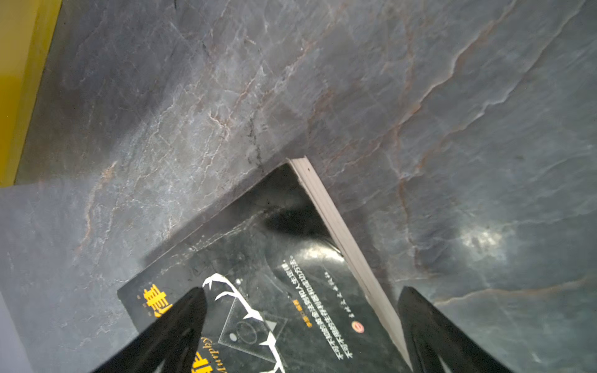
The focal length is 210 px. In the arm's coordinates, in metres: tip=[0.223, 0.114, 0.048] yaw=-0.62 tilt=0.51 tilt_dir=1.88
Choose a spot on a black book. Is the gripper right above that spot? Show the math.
Black book: at (274, 259)
Where the gripper would land: (311, 278)
Offset right in the image: about -0.021 m
Offset up in the image: about 0.006 m
Image right, in the arm's axes = (cos(yaw), sin(yaw)) = (cos(-0.62), sin(-0.62)) = (0.814, -0.581)
Image up, in the arm's axes = (-sin(yaw), cos(yaw)) = (0.581, 0.814)
Move = offset right * image right + offset up * image up = -0.021 * (0.814, -0.581) + 0.006 * (0.581, 0.814) = (-0.014, 0.017) m
Goal = tip + move = (0.223, 0.114) + (-0.014, 0.017) = (0.209, 0.131) m
Distance to move = sqrt((-0.014)^2 + 0.017^2) = 0.022 m
Lined up (within 0.02 m)? 0.022 >= 0.02, so no
